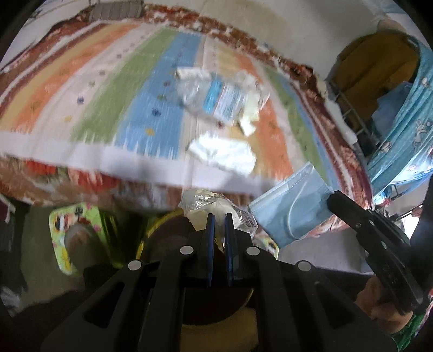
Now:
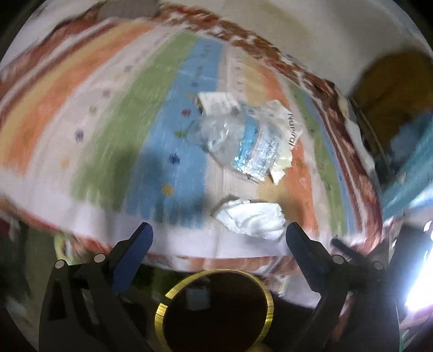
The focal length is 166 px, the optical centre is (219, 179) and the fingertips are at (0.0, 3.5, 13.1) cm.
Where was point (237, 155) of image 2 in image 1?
[205, 101]
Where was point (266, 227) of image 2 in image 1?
[237, 160]
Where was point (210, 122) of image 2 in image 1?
[184, 84]
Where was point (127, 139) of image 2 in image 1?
[118, 101]
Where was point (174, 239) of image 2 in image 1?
[153, 167]
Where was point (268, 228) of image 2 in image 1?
[239, 162]
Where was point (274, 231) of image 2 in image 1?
[246, 166]
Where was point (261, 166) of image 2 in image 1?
[228, 112]
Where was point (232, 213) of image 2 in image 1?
[203, 144]
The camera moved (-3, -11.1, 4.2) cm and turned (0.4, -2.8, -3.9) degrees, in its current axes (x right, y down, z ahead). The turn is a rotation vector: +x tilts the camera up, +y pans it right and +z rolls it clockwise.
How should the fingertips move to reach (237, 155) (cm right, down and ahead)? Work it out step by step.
Same point in image 1: (205, 101)
Lens distortion: too large to triangulate
Estimated depth ≈ 25.9 cm
Right of the camera = (x - centre x) * depth / focal length = (237 - 219) * 25.9 / 166 = 2.8 cm
Down from the camera = (y - centre y) * depth / focal length = (155 - 179) * 25.9 / 166 = -3.7 cm
Offset = (right, down, depth) - fingertips = (2.8, -3.7, 25.9) - (0.0, 3.5, 13.1) = (2.8, -7.2, 12.8) cm
Is that point where the fingertips would close? no
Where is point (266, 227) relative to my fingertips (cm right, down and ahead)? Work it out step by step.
Same point in image 1: (237, 160)
Lens distortion: small
Without the rotation = (237, 160) rotated by (-0.4, 2.8, 3.9) degrees = (246, 163)
Shift in y = 163 - 227 = -64 px
Pixels from centre = 163 - 179 = -16 px
Depth = (focal length * move down - pixels from centre * move ahead) / shift = (166 * (-11.1) - (-16) * 4.2) / (-64) = (-1842.6 - (-67.2)) / (-64) = -1775.4 / (-64) = 27.7 cm
Right of the camera ≈ 8.5 cm
Down from the camera ≈ 8.5 cm
Offset = (right, down, depth) - fingertips = (8.5, 8.5, 27.7) - (0.0, 3.5, 13.1) = (8.5, 5.0, 14.6) cm
Is that point where the fingertips would close? no
